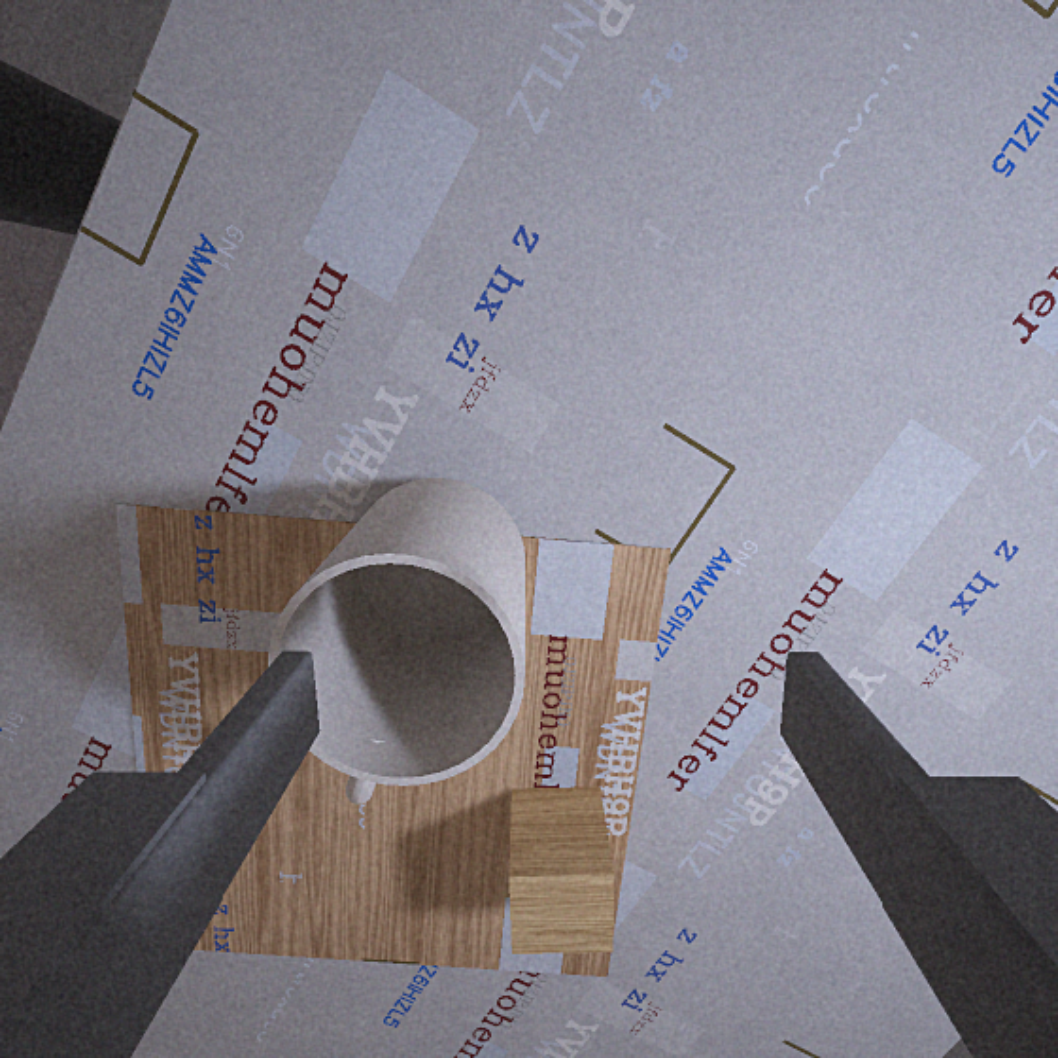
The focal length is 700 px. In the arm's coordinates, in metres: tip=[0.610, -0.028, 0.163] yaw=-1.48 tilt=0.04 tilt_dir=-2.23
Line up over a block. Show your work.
Block: pixel (560, 871)
Where the gripper would land: (536, 502)
Error right in the image ≈ 0.008 m
Error up in the image ≈ -0.149 m
Image right, in the arm's axes = (cos(yaw), sin(yaw)) = (cos(-1.48), sin(-1.48)) = (0.091, -0.996)
Image up, in the arm's axes = (-sin(yaw), cos(yaw)) = (0.996, 0.091)
Move = error right × image right + error up × image up = 0.008 × (0.091, -0.996) + (-0.149) × (0.996, 0.091) = (-0.148, -0.022) m
Target = tip + move = (0.610, -0.028) + (-0.148, -0.022) = (0.462, -0.050) m
Distance to move = √((-0.148)² + (-0.022)²) = 0.150 m
Lined up before moving (within 0.02 m)? 0.150 ≥ 0.02, so no
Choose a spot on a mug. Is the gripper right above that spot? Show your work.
Mug: pixel (414, 637)
Where the gripper would land: (536, 502)
Error right in the image ≈ -0.057 m
Error up in the image ≈ -0.063 m
Image right, in the arm's axes = (cos(yaw), sin(yaw)) = (cos(-1.48), sin(-1.48)) = (0.091, -0.996)
Image up, in the arm's axes = (-sin(yaw), cos(yaw)) = (0.996, 0.091)
Move = error right × image right + error up × image up = -0.057 × (0.091, -0.996) + (-0.063) × (0.996, 0.091) = (-0.068, 0.051) m
Target = tip + move = (0.610, -0.028) + (-0.068, 0.051) = (0.542, 0.023) m
Distance to move = √((-0.068)² + 0.051²) = 0.085 m
Lined up (within 0.02 m)? 0.085 ≥ 0.02, so no
